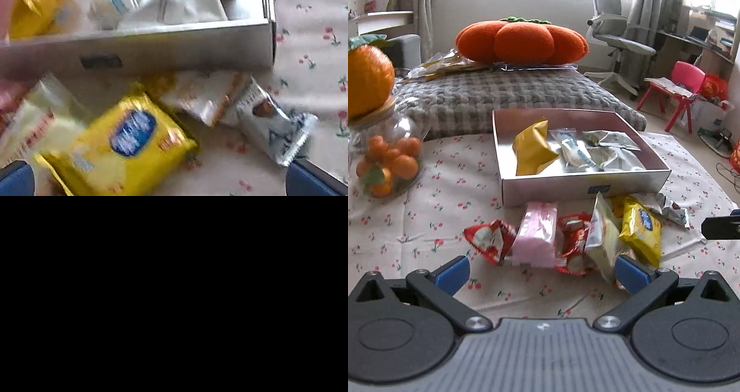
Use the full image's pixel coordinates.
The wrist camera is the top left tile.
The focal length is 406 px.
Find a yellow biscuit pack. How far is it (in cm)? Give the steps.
Location: (122, 148)
Endpoints: (93, 122), (148, 193)
Size in the image = √((148 - 93)² + (193 - 122)²) = 90 px
Real size ≈ 5.5 cm
Depth = focal length × real size / size in the image = 406 × 5.5 / 90 = 24.8 cm
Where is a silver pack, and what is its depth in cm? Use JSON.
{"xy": [274, 121], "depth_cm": 23.8}
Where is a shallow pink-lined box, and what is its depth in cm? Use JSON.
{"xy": [187, 45], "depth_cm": 27.3}
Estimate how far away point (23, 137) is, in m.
0.24
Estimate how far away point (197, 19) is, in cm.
28.8
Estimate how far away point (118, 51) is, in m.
0.29
